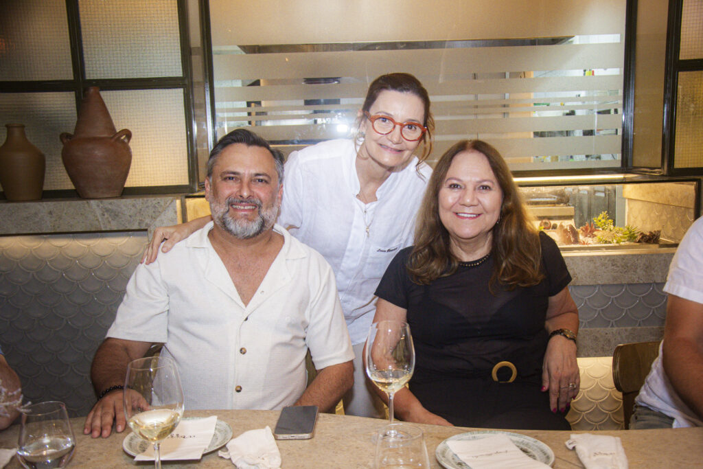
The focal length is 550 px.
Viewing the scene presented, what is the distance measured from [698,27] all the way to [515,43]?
110 cm

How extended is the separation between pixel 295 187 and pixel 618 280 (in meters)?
1.97

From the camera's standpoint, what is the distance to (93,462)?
3.67 feet

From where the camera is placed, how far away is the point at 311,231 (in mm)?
2414

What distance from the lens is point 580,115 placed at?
12.1 feet

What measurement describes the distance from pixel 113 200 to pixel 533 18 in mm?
2848

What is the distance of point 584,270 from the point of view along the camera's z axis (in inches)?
121

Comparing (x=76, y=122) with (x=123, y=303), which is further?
(x=76, y=122)

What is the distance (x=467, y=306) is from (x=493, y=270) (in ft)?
0.56

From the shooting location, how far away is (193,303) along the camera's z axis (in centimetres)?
179

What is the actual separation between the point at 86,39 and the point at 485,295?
2.74 meters

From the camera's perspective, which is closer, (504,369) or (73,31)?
(504,369)

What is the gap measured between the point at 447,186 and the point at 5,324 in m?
2.69

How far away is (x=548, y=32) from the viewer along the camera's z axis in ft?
11.9

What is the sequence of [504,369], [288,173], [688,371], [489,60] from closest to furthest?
[688,371] → [504,369] → [288,173] → [489,60]

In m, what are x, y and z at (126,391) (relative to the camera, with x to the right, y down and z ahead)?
(-0.41, 0.29, 1.01)

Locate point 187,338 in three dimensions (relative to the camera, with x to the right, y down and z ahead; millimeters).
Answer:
(-536, 342, 1796)

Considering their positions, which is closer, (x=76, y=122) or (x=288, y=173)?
(x=288, y=173)

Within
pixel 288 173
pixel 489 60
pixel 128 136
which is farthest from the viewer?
pixel 489 60

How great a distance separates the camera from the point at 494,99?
363cm

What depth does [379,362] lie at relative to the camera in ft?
3.92

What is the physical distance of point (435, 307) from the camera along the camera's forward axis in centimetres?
190

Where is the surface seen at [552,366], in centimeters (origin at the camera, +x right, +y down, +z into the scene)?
(67, 44, 183)
